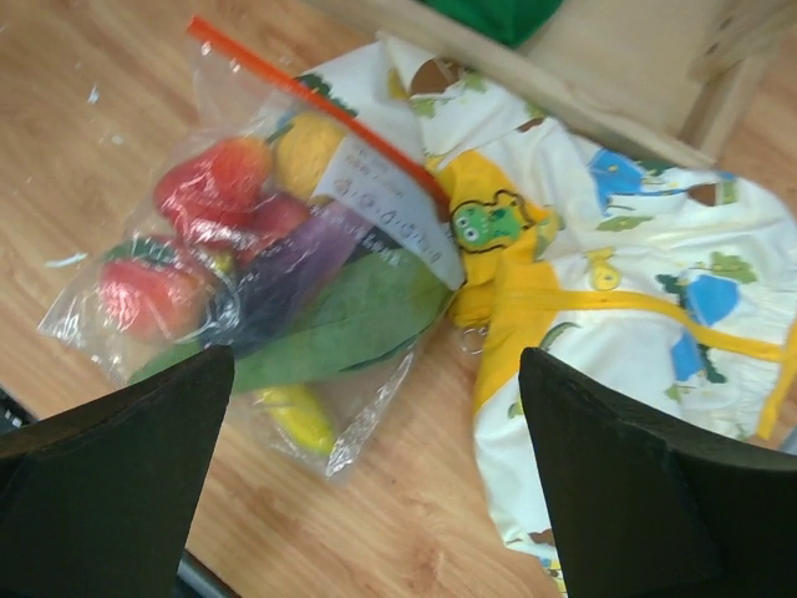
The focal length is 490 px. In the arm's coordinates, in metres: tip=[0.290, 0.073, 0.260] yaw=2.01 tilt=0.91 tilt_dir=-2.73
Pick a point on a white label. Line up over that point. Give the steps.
White label: at (361, 180)
Spot straight below the gripper: (374, 336)
Error right in the picture ≈ -0.010 m
Error up in the picture ≈ 0.101 m
Picture right, in the arm's axes = (cos(yaw), sin(yaw)) = (cos(2.01), sin(2.01)) = (-0.425, 0.905)
Picture up, in the arm's axes = (-sin(yaw), cos(yaw)) = (-0.905, -0.425)
Move = error right × picture right + error up × picture up = -0.010 × (-0.425, 0.905) + 0.101 × (-0.905, -0.425) = (-0.087, -0.052) m
Goal = tip + move = (0.290, 0.073) + (-0.087, -0.052) = (0.203, 0.021) m
Distance to move = √((-0.087)² + (-0.052)²) = 0.101 m
Lined up before moving (within 0.02 m)? 0.101 ≥ 0.02, so no
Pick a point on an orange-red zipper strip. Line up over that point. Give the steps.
Orange-red zipper strip: at (201, 30)
Spot straight below the gripper: (374, 336)
Error right in the picture ≈ -0.146 m
Error up in the picture ≈ 0.249 m
Picture right, in the arm's axes = (cos(yaw), sin(yaw)) = (cos(2.01), sin(2.01)) = (-0.425, 0.905)
Picture up, in the arm's axes = (-sin(yaw), cos(yaw)) = (-0.905, -0.425)
Move = error right × picture right + error up × picture up = -0.146 × (-0.425, 0.905) + 0.249 × (-0.905, -0.425) = (-0.163, -0.238) m
Goal = tip + move = (0.290, 0.073) + (-0.163, -0.238) = (0.127, -0.165) m
Distance to move = √((-0.163)² + (-0.238)²) = 0.288 m
Lined up before moving (within 0.02 m)? 0.288 ≥ 0.02, so no
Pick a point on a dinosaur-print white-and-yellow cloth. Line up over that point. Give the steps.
Dinosaur-print white-and-yellow cloth: at (649, 273)
Spot straight below the gripper: (374, 336)
Error right in the picture ≈ 0.201 m
Error up in the picture ≈ 0.045 m
Picture right, in the arm's axes = (cos(yaw), sin(yaw)) = (cos(2.01), sin(2.01)) = (-0.425, 0.905)
Picture up, in the arm's axes = (-sin(yaw), cos(yaw)) = (-0.905, -0.425)
Move = error right × picture right + error up × picture up = 0.201 × (-0.425, 0.905) + 0.045 × (-0.905, -0.425) = (-0.126, 0.163) m
Goal = tip + move = (0.290, 0.073) + (-0.126, 0.163) = (0.164, 0.236) m
Distance to move = √((-0.126)² + 0.163²) = 0.206 m
Lined up before moving (within 0.02 m)? 0.206 ≥ 0.02, so no
